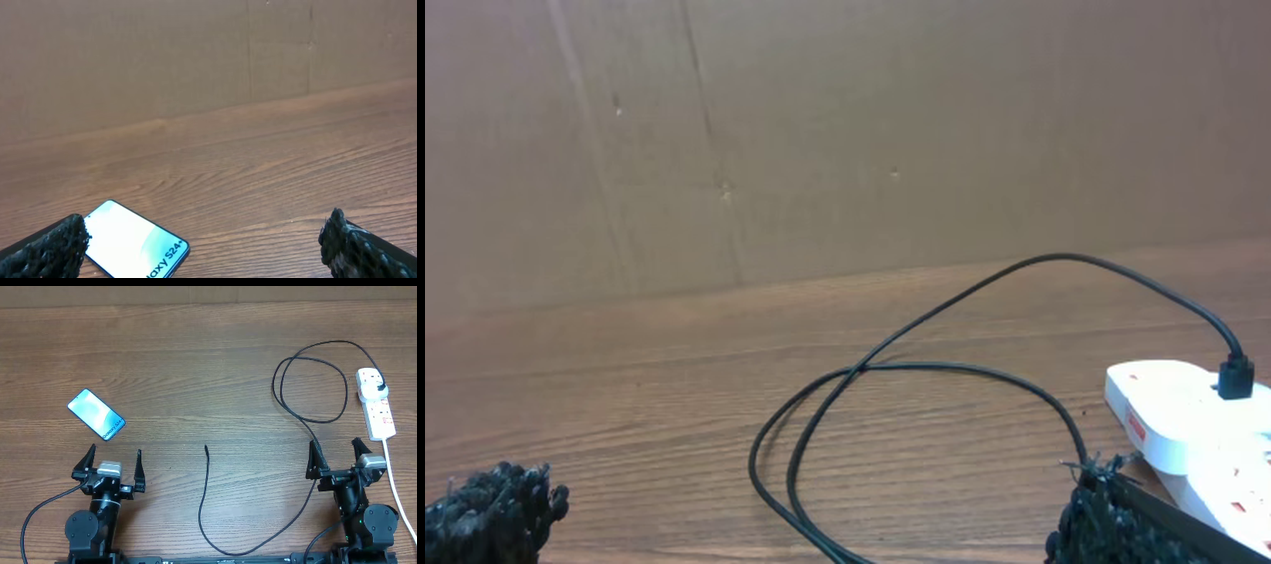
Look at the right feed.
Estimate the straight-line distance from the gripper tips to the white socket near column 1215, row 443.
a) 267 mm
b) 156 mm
a) 267 mm
